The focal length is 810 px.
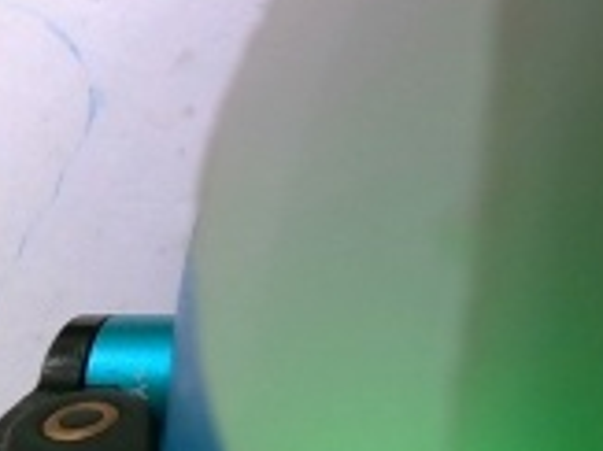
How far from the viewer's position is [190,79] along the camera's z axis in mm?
249

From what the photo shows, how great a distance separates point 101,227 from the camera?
0.239 m

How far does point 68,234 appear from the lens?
0.787ft

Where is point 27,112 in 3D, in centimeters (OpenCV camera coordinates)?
(-7.8, -3.3, 25.4)

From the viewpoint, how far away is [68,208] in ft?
0.795

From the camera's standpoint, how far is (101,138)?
24.7cm

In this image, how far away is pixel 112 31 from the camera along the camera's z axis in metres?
0.258

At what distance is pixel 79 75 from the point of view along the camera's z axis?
0.255 metres

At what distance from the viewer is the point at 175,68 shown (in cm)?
25.1

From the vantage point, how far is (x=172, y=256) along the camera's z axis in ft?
0.762
